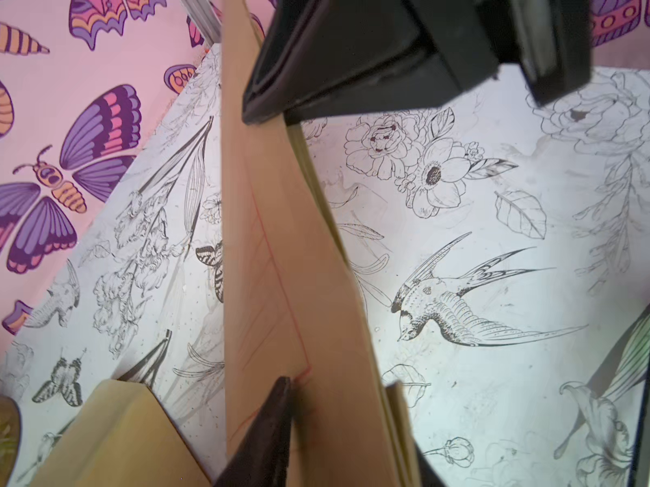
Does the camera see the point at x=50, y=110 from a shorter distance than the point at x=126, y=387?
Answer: no
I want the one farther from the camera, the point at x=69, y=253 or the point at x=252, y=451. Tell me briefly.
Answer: The point at x=69, y=253, by depth.
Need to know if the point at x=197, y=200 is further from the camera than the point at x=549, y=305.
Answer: yes
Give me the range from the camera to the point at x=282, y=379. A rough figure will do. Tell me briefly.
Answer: About 0.09 metres.
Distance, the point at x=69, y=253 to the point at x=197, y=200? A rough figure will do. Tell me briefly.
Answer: My estimate is 0.28 metres.
